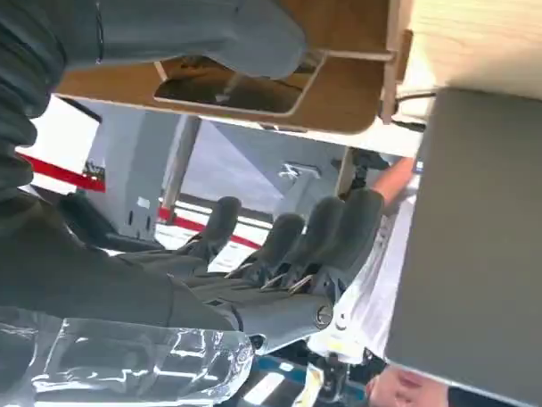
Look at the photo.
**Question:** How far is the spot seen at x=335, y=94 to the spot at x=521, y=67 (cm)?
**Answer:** 21.3 centimetres

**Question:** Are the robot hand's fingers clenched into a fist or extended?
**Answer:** Mostly extended

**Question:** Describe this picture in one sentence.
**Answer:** A dark grey robot hand reaches across the view near a clear plastic object, with brown wooden furniture, a large flat grey panel and part of a person's face around it.

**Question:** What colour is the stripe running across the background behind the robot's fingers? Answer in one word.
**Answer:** Red

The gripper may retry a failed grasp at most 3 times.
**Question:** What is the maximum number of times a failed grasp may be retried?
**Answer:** 3 times

